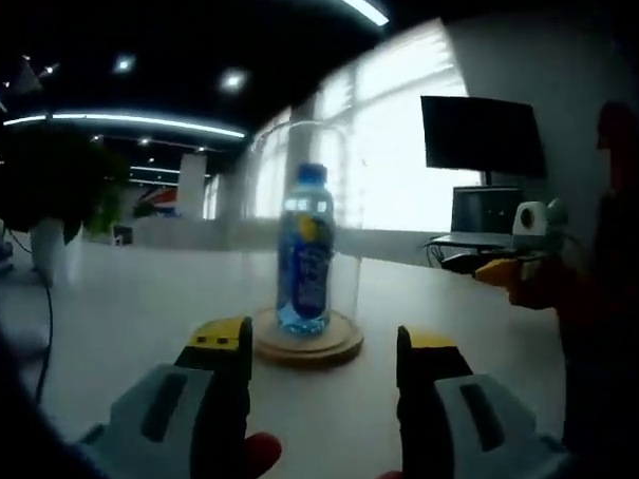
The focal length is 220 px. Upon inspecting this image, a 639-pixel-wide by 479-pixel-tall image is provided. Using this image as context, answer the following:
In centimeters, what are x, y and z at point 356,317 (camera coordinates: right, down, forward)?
(6.4, 13.8, 37.6)

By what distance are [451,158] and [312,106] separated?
2218mm

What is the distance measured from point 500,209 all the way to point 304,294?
1.001 metres

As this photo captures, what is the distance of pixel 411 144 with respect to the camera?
4.690ft

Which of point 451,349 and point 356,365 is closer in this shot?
point 451,349

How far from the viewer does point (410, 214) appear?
1468mm

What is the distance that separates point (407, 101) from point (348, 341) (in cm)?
180.0

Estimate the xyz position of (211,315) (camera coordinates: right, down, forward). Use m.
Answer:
(-0.179, 0.128, 0.325)

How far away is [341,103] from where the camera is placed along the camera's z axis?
2.033m

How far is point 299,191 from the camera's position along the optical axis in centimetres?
25.9

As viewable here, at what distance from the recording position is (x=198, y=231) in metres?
1.046

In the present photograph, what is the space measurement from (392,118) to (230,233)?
4.866 ft

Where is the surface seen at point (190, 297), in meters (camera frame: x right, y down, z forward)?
(-0.268, 0.122, 0.399)

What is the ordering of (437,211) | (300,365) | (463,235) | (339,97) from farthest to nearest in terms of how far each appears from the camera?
(339,97) > (437,211) > (463,235) > (300,365)

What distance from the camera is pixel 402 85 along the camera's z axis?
1435 millimetres

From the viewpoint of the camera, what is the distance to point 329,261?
0.259 metres

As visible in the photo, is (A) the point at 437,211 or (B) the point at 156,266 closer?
(B) the point at 156,266

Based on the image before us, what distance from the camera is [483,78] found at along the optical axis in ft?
2.845

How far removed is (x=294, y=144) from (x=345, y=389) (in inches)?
10.74

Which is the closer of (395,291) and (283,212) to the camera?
(283,212)

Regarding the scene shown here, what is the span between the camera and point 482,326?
28.2cm

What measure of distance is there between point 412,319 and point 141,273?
68.5 centimetres

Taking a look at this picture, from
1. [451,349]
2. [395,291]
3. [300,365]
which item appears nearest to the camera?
[451,349]
